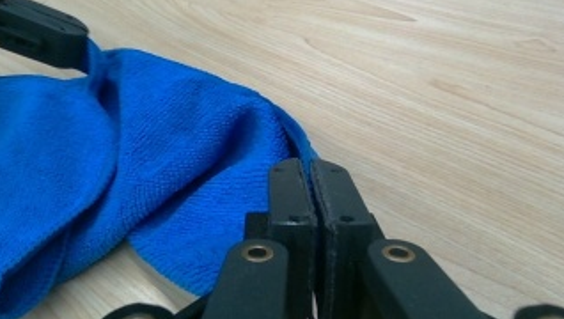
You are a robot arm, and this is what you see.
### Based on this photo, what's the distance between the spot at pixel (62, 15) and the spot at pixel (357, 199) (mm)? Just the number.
202

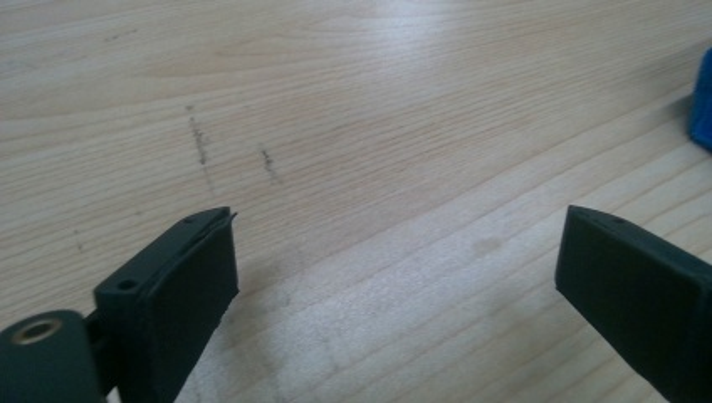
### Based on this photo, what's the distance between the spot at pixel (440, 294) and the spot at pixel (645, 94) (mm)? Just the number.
128

